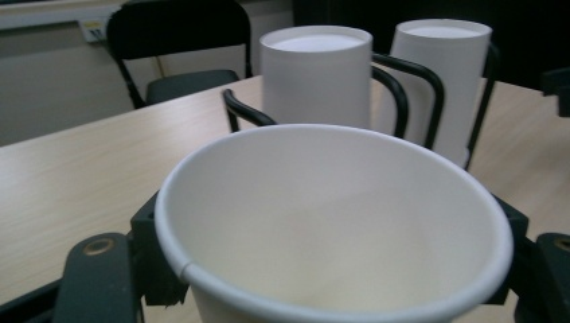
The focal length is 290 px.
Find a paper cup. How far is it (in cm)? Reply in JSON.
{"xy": [336, 222], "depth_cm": 10.1}
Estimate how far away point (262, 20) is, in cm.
162.4
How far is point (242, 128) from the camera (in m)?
0.394
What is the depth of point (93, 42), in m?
1.245
